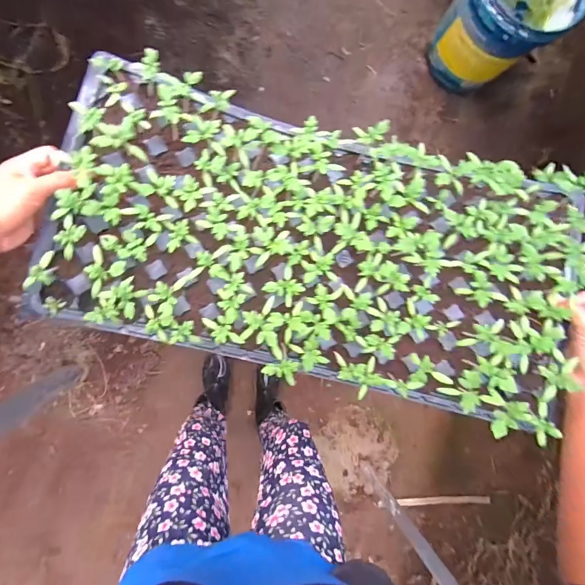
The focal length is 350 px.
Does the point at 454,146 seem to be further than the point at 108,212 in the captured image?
Yes

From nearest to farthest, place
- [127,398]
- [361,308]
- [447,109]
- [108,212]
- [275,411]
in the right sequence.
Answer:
[108,212]
[361,308]
[275,411]
[127,398]
[447,109]

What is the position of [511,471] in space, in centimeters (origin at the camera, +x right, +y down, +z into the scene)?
(70.9, 58.4, 124.5)

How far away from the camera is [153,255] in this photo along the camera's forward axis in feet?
1.28

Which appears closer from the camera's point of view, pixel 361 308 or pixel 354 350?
pixel 361 308

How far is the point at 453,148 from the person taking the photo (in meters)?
1.29

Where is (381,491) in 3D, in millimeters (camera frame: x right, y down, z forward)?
(242, 559, 1046)

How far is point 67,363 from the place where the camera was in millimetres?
1078

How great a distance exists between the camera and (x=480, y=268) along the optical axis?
0.40m

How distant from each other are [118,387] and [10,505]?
46.9cm

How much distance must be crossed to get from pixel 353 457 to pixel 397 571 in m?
0.42

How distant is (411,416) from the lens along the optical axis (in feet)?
4.07

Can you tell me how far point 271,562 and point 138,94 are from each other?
609 millimetres

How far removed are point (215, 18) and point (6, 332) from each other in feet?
3.95

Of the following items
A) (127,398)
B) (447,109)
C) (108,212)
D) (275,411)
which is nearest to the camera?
(108,212)

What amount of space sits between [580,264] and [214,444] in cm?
64.9

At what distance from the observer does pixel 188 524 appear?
1.739ft

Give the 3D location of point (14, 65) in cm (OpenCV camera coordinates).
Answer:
(-86.9, -70.7, 97.1)

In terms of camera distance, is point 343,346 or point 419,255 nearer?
point 419,255

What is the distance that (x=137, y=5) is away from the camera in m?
1.02

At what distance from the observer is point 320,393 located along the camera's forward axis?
4.056 ft

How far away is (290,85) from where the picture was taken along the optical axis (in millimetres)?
1124

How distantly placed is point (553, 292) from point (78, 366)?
3.937 ft
